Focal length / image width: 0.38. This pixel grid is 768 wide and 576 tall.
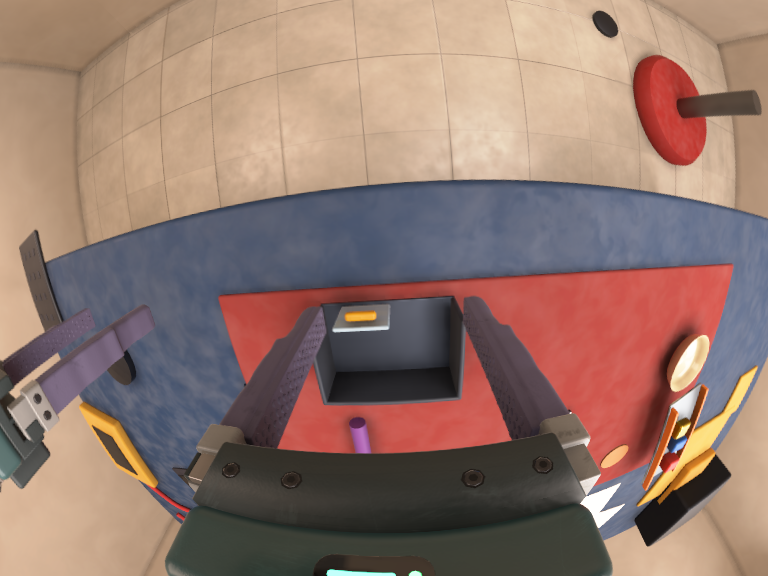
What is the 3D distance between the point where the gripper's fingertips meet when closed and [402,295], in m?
0.132

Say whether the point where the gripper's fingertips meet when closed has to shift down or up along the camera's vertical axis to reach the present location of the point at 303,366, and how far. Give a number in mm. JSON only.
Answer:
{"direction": "down", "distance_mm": 20}

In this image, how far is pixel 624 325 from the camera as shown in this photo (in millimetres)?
301

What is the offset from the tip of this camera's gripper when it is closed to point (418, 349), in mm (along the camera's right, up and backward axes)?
(32, -52, -148)

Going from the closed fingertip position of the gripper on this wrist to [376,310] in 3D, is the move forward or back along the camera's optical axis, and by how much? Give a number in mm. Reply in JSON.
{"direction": "forward", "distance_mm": 115}

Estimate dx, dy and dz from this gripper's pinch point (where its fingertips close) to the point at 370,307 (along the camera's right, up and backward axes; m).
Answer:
(-0.019, -0.004, -0.123)

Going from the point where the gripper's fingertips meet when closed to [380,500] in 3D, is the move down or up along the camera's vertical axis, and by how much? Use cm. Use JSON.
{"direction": "down", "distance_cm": 2.4}

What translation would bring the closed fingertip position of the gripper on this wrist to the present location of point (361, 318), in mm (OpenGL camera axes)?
(-25, -11, -88)

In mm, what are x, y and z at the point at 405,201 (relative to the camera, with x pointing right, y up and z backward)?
(21, 83, -274)

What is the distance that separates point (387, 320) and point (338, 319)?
4.6cm

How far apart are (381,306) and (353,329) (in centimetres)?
4.9

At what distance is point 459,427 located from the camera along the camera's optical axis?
0.361 meters

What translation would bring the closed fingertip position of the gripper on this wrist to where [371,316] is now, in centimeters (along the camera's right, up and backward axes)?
(-1.6, -0.9, -8.7)

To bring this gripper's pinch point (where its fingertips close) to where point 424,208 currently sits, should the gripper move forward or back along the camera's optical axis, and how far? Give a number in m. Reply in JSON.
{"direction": "forward", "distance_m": 0.108}

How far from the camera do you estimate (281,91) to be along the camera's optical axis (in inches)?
34.15

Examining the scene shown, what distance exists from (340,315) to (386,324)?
0.051 metres

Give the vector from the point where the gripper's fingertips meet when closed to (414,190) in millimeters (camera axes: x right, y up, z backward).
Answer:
(24, 109, -103)

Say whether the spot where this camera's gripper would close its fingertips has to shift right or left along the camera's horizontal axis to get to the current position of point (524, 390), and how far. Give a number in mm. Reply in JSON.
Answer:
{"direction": "right", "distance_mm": 40}

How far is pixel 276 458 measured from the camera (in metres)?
0.055

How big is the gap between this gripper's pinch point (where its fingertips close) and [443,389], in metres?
0.155
